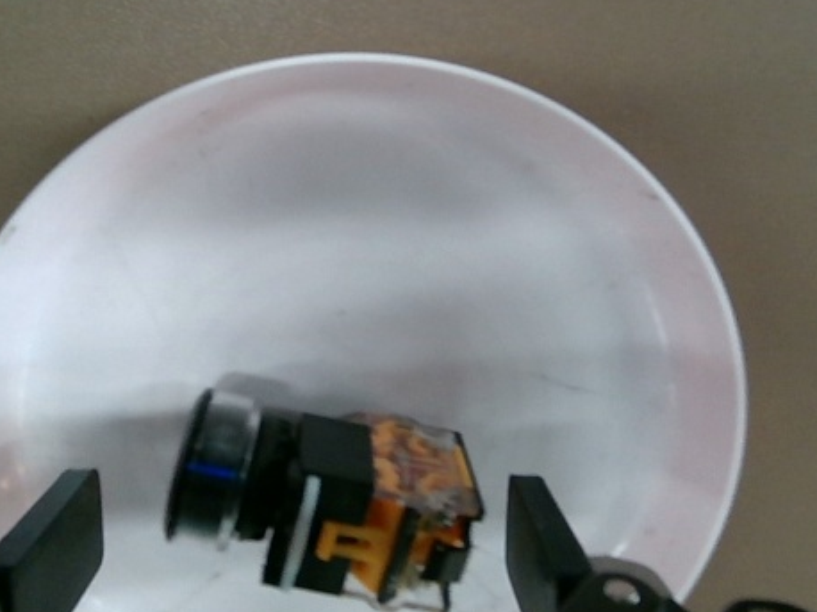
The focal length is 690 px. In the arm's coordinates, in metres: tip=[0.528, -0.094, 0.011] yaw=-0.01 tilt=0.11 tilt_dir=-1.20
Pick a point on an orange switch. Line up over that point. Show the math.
Orange switch: pixel (334, 505)
Going straight down, the gripper lands at: (310, 491)
Error right in the picture ≈ 0.005 m
Error up in the picture ≈ 0.010 m, after correcting for the viewing angle (in raw pixels, the point is below the landing spot)
Picture right, in the arm's axes = (cos(yaw), sin(yaw)) = (cos(-0.01), sin(-0.01)) = (1.000, -0.010)
Picture up, in the arm's axes = (-sin(yaw), cos(yaw)) = (0.010, 1.000)
Move = error right * picture right + error up * picture up = 0.005 * (1.000, -0.010) + 0.010 * (0.010, 1.000) = (0.005, 0.010) m
New position = tip + move = (0.528, -0.094) + (0.005, 0.010) = (0.533, -0.084) m
Length of the move = sqrt(0.005^2 + 0.010^2) = 0.011 m
Lined up before the move (within 0.02 m)? 0.011 < 0.02, so yes
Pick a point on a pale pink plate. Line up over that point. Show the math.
Pale pink plate: pixel (368, 238)
Going straight down, the gripper lands at: (310, 491)
Error right in the picture ≈ 0.015 m
Error up in the picture ≈ 0.058 m
Picture right, in the arm's axes = (cos(yaw), sin(yaw)) = (cos(-0.01), sin(-0.01)) = (1.000, -0.010)
Picture up, in the arm's axes = (-sin(yaw), cos(yaw)) = (0.010, 1.000)
Move = error right * picture right + error up * picture up = 0.015 * (1.000, -0.010) + 0.058 * (0.010, 1.000) = (0.016, 0.058) m
New position = tip + move = (0.528, -0.094) + (0.016, 0.058) = (0.544, -0.036) m
Length of the move = sqrt(0.016^2 + 0.058^2) = 0.060 m
Lined up before the move (within 0.02 m)? 0.060 >= 0.02, so no
